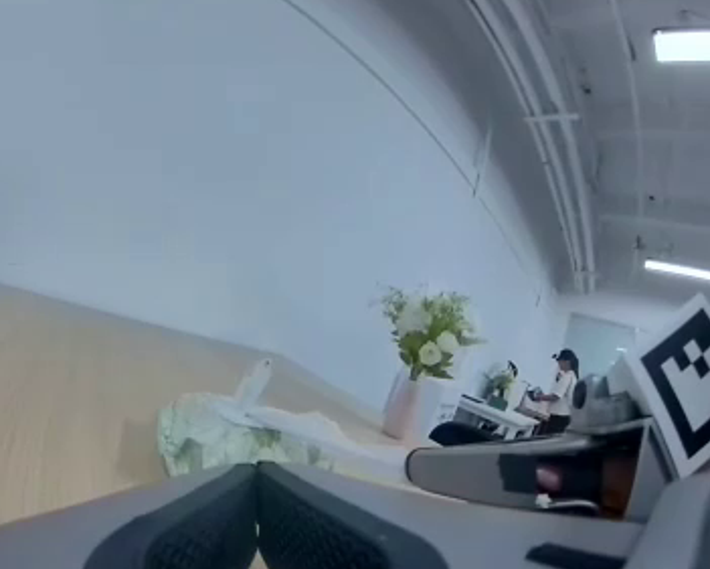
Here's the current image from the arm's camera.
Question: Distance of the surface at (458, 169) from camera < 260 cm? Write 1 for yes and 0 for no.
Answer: 1

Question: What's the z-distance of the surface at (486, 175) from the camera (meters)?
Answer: Approximately 2.261 m.

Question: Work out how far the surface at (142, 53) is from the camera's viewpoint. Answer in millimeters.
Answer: Approximately 662 mm.

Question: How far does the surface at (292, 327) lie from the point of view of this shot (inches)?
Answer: Approximately 45.0 in.

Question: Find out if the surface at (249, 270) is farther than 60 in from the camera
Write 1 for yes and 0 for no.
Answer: 0

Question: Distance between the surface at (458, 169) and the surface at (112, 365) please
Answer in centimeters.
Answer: Approximately 207.3 cm.

